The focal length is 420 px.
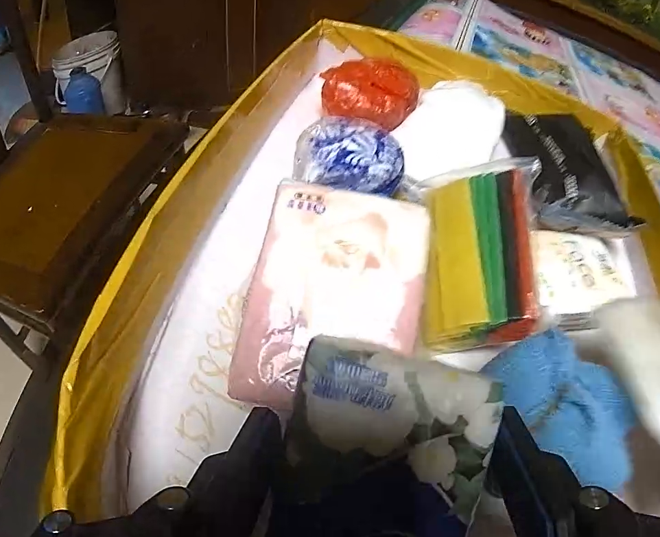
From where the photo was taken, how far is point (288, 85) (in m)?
0.229

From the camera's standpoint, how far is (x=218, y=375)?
0.465 ft

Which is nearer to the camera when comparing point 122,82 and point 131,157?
point 131,157

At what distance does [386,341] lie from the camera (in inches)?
4.94

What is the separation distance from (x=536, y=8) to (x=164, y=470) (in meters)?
1.359

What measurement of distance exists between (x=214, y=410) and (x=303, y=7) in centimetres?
140.9

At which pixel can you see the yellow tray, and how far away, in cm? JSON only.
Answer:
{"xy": [144, 280], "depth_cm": 13.1}

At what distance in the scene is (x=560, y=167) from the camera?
196 mm

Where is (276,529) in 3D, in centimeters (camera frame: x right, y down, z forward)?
(-1.4, 6.0, 8.5)

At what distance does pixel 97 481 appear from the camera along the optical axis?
0.323 ft

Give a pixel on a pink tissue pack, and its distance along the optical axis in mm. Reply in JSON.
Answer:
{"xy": [336, 280], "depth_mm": 134}

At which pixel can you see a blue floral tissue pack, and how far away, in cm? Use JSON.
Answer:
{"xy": [384, 467], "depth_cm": 8.8}

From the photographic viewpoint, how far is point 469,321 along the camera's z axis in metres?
0.141

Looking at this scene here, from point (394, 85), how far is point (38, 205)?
2.087 feet

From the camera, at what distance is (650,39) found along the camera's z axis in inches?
35.09

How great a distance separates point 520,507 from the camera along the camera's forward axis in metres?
0.073

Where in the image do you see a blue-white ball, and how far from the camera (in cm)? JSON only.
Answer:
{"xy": [353, 153], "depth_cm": 18.2}

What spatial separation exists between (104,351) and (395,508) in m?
0.091

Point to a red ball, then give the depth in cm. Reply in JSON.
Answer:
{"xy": [370, 84], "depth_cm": 22.6}

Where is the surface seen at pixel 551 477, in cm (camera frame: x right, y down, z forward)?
(4.4, 4.2, 7.0)

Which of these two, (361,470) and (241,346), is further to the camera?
(241,346)
